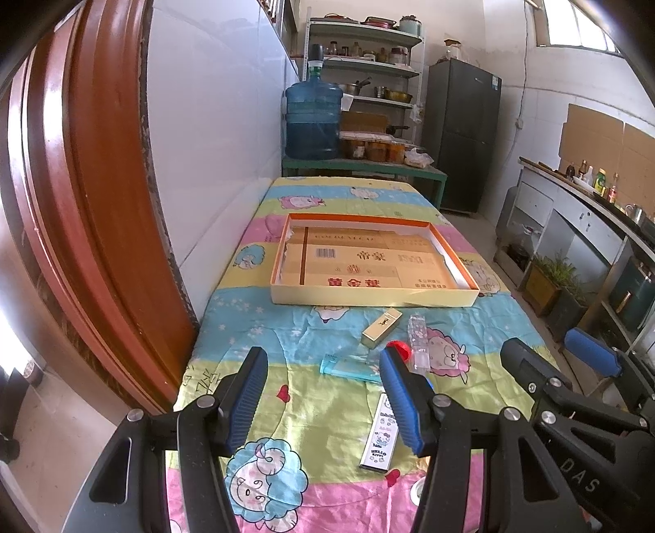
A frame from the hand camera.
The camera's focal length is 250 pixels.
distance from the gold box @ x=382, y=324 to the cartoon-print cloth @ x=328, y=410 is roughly 12.0 cm
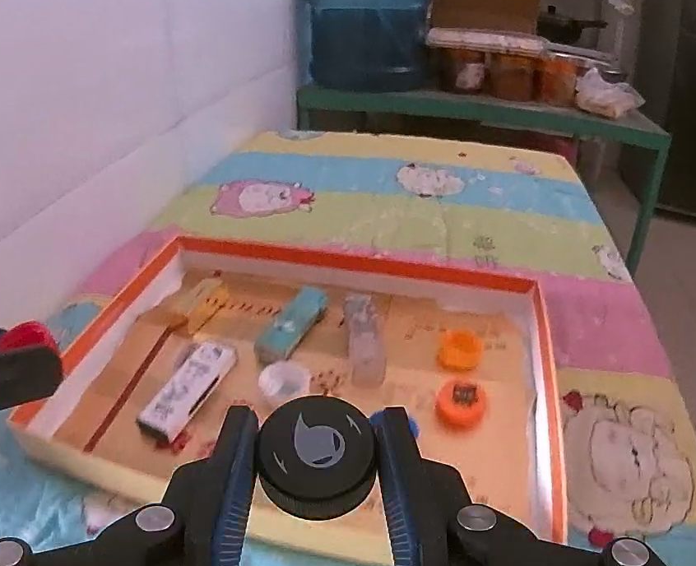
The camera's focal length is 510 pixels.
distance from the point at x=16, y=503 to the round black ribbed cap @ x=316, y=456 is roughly 22.8 cm
